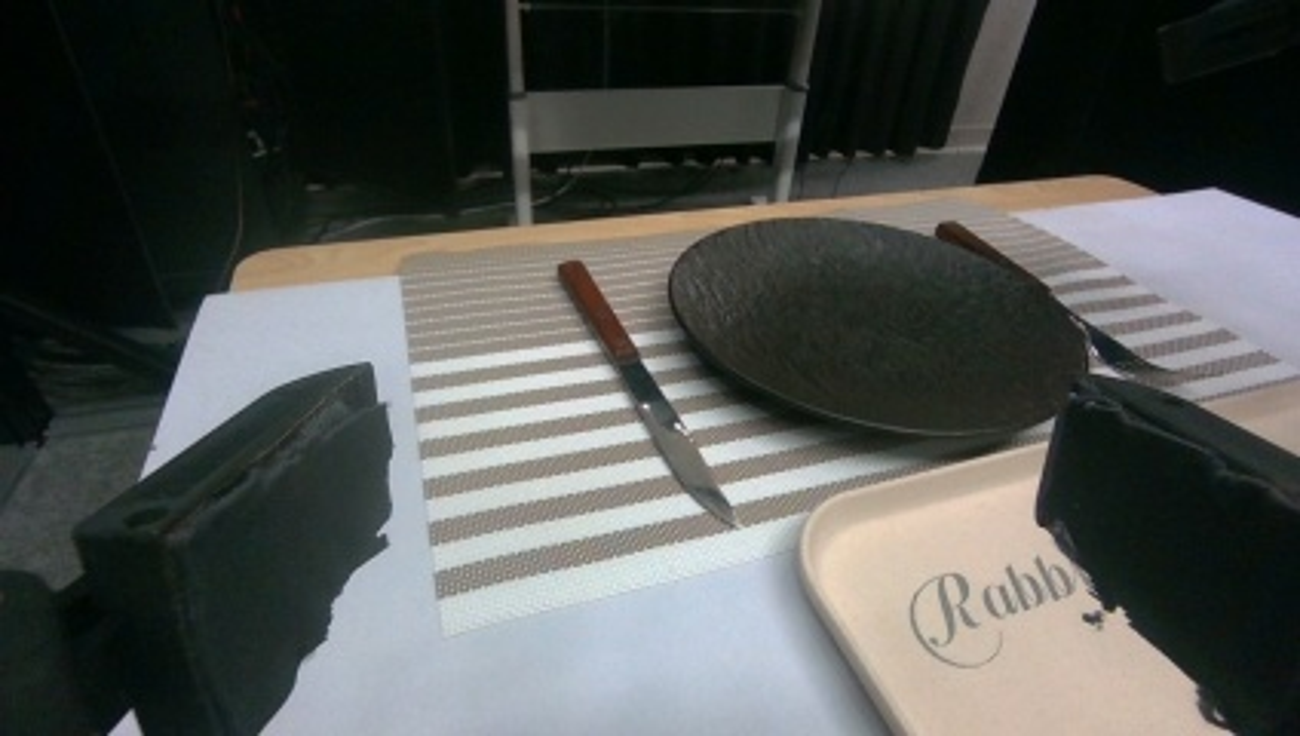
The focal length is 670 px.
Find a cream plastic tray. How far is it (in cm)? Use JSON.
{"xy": [985, 648], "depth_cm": 21.0}
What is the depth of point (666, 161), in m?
2.325
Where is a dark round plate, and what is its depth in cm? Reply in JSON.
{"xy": [850, 314], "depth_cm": 36.4}
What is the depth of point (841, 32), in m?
2.263
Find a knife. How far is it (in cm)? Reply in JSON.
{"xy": [669, 437], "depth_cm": 28.5}
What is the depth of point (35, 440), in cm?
114.5
